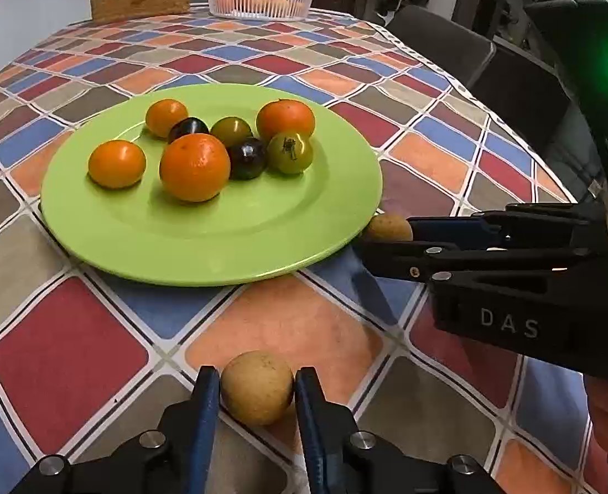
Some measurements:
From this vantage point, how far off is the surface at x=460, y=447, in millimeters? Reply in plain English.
From the lens, the surface at x=460, y=447 is about 125 millimeters away.
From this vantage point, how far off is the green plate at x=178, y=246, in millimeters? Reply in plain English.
From the lens, the green plate at x=178, y=246 is about 154 millimeters away.
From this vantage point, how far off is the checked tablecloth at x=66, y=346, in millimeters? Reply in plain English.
From the lens, the checked tablecloth at x=66, y=346 is about 122 millimeters away.
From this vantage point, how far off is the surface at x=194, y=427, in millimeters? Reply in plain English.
From the lens, the surface at x=194, y=427 is about 80 millimeters away.
